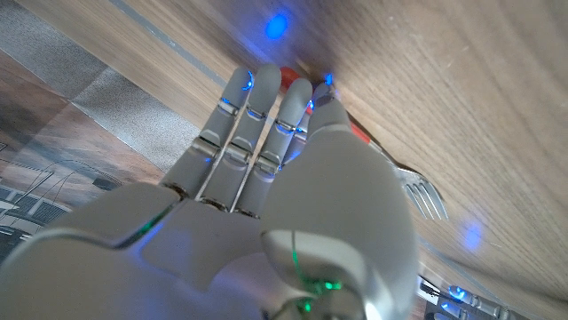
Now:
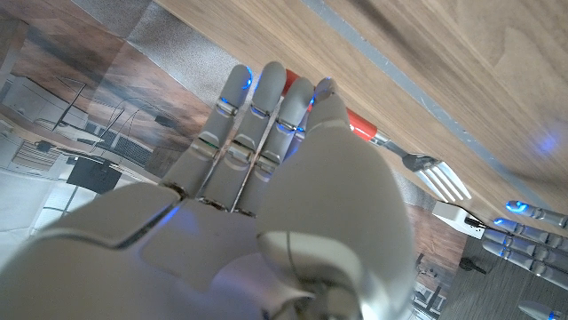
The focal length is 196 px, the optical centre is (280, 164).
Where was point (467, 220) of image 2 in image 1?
[422, 286]
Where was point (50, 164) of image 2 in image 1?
out of view
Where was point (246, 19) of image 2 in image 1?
[196, 101]
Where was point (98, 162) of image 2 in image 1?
[6, 233]
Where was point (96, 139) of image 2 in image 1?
[7, 206]
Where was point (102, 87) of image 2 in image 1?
[29, 149]
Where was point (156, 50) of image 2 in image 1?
[105, 113]
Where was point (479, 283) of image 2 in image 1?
out of view
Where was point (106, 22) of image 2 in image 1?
[50, 82]
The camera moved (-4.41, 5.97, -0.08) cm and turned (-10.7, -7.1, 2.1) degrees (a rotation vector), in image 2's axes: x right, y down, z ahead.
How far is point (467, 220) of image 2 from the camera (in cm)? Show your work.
Same point in image 1: (422, 286)
Lens distortion: small, but non-square pixels can throw off triangulation
Depth by eye: about 59.6 cm
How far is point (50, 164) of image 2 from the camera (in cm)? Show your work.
Same point in image 1: out of view, so can't triangulate
Depth by eye: about 37.3 cm
